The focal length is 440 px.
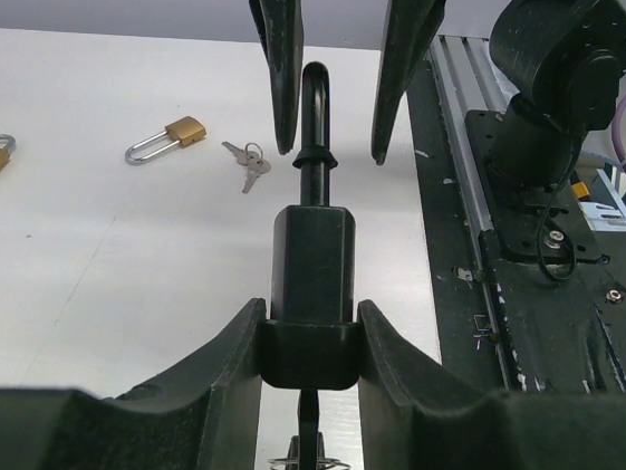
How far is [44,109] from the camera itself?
0.445 m

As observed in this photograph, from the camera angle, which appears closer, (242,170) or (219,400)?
(219,400)

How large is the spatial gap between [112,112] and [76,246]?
18.8 centimetres

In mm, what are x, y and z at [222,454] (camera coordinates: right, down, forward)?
(-17, 40, 78)

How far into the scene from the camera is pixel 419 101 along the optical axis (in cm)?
50.8

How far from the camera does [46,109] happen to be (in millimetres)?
445

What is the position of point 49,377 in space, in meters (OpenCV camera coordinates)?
(-0.149, 0.081, 0.243)

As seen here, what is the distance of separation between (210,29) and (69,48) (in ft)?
0.585

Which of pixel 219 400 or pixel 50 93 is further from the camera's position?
pixel 50 93

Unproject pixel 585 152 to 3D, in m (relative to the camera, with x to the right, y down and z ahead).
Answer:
(0.257, -0.078, 0.404)

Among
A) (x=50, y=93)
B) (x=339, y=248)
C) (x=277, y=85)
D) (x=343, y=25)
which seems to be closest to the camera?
(x=339, y=248)

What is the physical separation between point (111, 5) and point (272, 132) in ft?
1.170

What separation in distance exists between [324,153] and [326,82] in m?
0.029

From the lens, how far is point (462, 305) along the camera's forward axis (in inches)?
11.98

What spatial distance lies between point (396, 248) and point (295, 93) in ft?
0.637

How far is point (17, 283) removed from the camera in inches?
11.41

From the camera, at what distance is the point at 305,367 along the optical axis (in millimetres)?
105

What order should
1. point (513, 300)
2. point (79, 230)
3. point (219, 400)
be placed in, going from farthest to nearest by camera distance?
1. point (79, 230)
2. point (513, 300)
3. point (219, 400)

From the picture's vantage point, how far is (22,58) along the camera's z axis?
1.721 feet

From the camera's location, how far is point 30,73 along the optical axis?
50.0 centimetres

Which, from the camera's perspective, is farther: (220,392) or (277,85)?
(277,85)

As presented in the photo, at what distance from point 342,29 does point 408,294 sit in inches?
17.35

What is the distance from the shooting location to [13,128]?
421 millimetres
